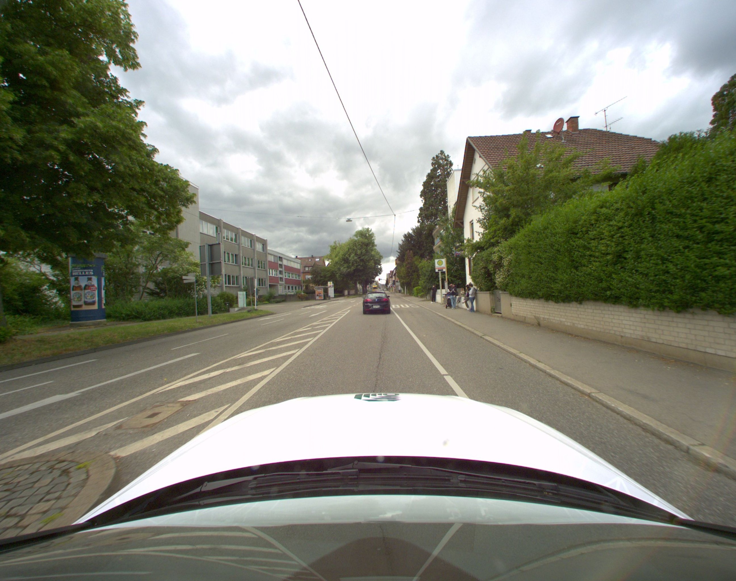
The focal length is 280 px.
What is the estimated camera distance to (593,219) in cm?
580

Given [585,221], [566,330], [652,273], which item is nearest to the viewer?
[652,273]

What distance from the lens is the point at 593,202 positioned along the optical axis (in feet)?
18.9

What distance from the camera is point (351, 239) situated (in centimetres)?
6923

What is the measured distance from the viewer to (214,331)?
11.9 m

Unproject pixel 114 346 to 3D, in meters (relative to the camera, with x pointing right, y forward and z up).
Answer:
(-9.00, 9.57, -1.98)

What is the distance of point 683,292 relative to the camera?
426 centimetres

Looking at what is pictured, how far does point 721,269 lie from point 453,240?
95.2 feet

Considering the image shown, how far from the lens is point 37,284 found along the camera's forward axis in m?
16.2

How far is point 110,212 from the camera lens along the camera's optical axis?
37.5ft

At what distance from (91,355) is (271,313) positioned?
15.4 meters

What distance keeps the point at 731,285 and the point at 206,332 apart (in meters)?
14.5

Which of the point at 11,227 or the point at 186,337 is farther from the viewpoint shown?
the point at 186,337

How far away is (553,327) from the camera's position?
26.3 feet

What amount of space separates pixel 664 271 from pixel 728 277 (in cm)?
81

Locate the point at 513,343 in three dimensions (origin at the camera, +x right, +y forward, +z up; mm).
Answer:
(3319, 6498, -1274)

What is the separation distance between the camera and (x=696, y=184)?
390cm

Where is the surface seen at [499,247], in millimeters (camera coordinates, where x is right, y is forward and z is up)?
(4961, 10806, 1597)

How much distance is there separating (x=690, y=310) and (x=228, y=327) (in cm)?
1502

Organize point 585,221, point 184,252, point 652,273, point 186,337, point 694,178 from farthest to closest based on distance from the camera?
point 184,252 → point 186,337 → point 585,221 → point 652,273 → point 694,178

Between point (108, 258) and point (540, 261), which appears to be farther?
point (108, 258)

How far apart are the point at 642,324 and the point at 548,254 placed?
2.70 meters

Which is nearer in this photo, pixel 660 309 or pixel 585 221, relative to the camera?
pixel 660 309
